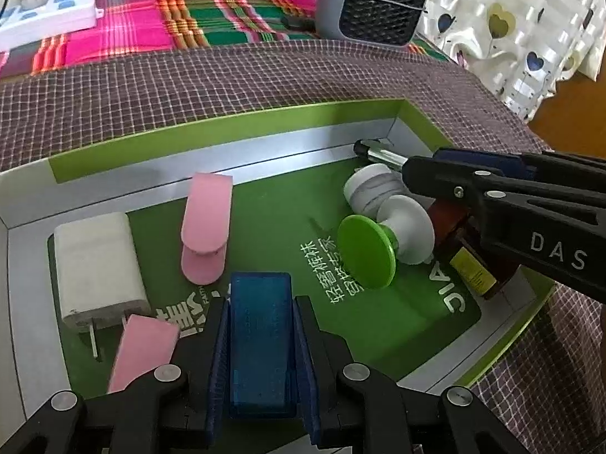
Query: If the image were rotated 180 degrees in its own plane, which side of the green-and-white spool would the translucent blue block seen at (261, 358) be on, right or left? Format: JSON
Result: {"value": "right"}
Query: If someone named the wrong side of the white charger for the pink clip from the camera's view, which side would a correction say: left or right? Format: JSON
Result: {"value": "right"}
Query: In the camera image, which one lacks the other on its right side: the white charger or the green-and-white spool? Format: JSON
Result: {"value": "the green-and-white spool"}
